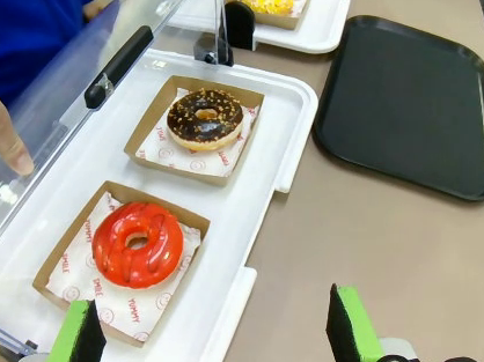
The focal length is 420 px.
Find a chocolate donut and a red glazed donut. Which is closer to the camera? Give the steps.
Chocolate donut: pixel (203, 119), depth ≈ 50.5 cm
Red glazed donut: pixel (137, 268), depth ≈ 38.6 cm
Depths: 38.6 < 50.5
Closer to the camera: red glazed donut
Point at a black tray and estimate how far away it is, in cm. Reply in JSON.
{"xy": [407, 108], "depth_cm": 53.1}
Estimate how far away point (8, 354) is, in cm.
33.3
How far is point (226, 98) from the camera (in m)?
0.53
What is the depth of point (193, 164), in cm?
49.8
